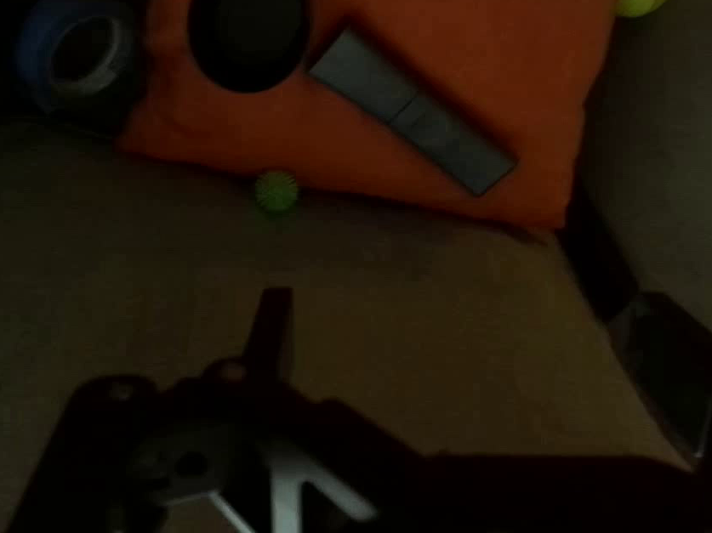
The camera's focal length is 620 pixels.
| the blue tape roll z-depth | 54.9 cm. |
| object width the green spiky ball | 4.0 cm. |
